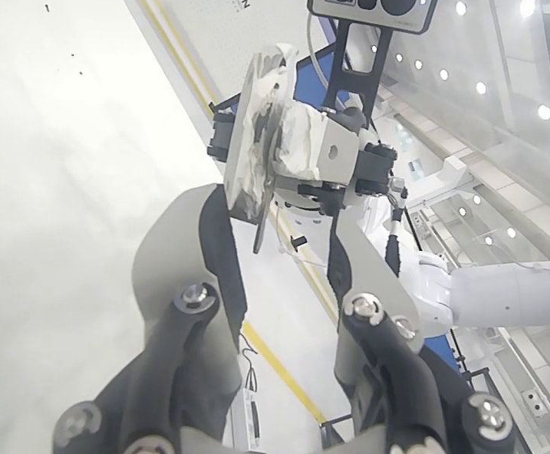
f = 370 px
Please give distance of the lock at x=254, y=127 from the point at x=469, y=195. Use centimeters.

740.2 cm or so.

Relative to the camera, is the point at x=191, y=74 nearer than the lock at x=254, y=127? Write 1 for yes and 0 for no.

0

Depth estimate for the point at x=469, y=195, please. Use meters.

It's roughly 6.553 m from the lens.

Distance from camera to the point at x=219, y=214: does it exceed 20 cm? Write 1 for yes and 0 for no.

0

